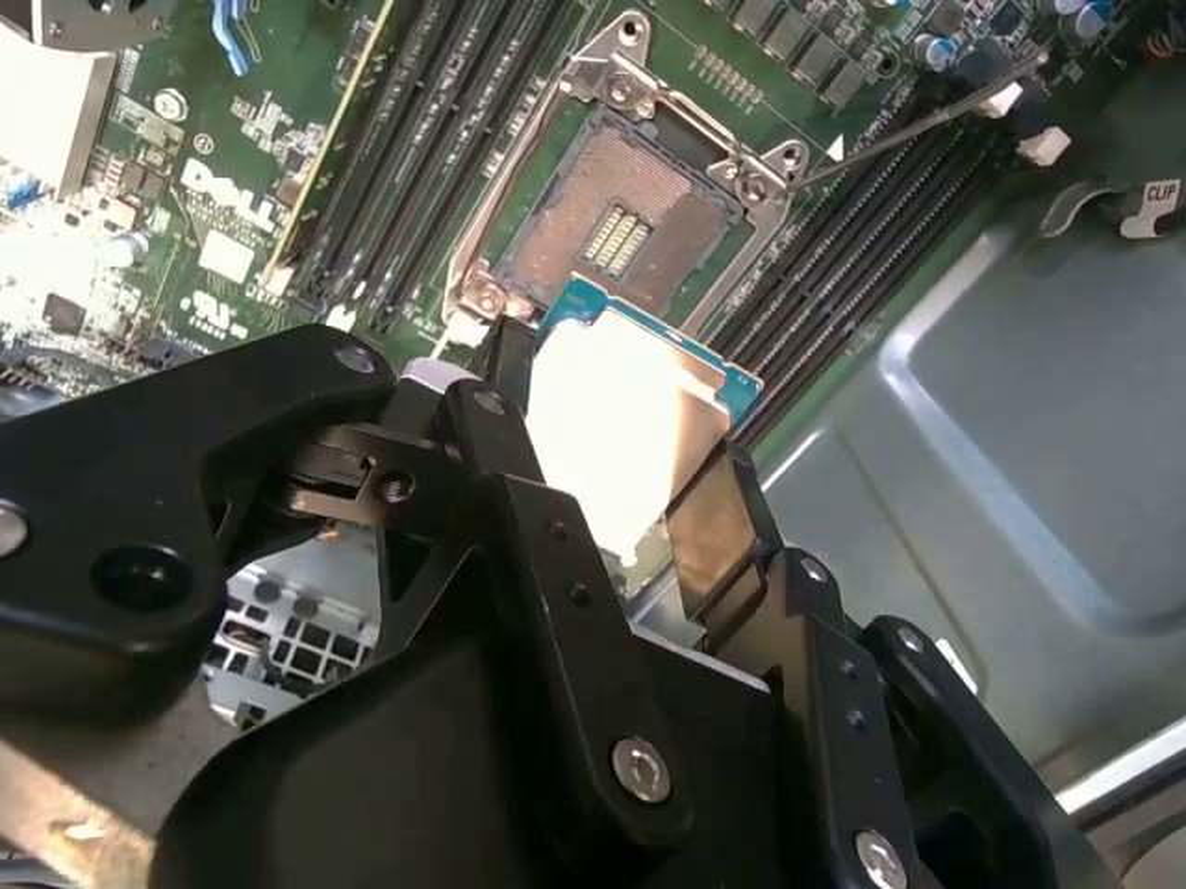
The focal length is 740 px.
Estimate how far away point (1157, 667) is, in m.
0.124
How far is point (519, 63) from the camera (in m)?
0.190
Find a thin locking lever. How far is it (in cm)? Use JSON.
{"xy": [942, 117], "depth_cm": 16.0}
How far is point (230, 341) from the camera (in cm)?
23.1
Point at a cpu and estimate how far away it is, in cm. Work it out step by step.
Position in the image: (621, 417)
Edges: (532, 375), (696, 473)
Span in the image = sqrt((696 - 532)^2 + (473 - 375)^2) = 191 px
Real span: about 3.9 cm
Depth = focal length * real span / span in the image = 740 * 3.9 / 191 = 15.1 cm
